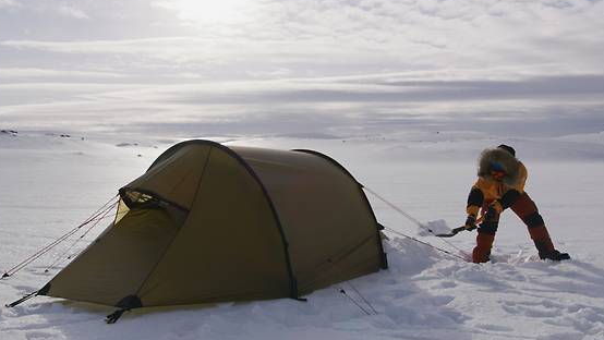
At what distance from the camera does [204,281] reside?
19.0ft

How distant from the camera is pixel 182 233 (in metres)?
6.04

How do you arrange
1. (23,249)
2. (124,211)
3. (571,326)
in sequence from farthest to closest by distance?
(23,249)
(124,211)
(571,326)

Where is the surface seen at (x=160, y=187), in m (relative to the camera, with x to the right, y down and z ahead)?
(-1.59, 0.20, 6.48)

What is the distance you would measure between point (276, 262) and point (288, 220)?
519 mm

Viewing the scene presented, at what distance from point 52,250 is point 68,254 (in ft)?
1.28

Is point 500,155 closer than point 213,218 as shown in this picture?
No

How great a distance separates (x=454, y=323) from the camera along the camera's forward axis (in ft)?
17.3

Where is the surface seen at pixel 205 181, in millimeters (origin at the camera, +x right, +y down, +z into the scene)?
(-1068, 127, 6374)

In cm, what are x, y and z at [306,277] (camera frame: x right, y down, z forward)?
(5, 116, 623)

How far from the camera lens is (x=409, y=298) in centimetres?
596

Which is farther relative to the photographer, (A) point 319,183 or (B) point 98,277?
(A) point 319,183

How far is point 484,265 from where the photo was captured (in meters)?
7.28

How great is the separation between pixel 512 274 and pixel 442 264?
0.87 metres

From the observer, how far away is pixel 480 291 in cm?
621

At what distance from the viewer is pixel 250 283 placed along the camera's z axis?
5920 millimetres

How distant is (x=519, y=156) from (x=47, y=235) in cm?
3895

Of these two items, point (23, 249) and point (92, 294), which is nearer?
point (92, 294)

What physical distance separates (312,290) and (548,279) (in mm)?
2756

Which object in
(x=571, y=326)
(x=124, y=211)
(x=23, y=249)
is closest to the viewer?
(x=571, y=326)

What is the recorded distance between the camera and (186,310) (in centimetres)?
565

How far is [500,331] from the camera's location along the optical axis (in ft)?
16.6

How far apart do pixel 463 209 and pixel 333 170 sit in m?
7.25
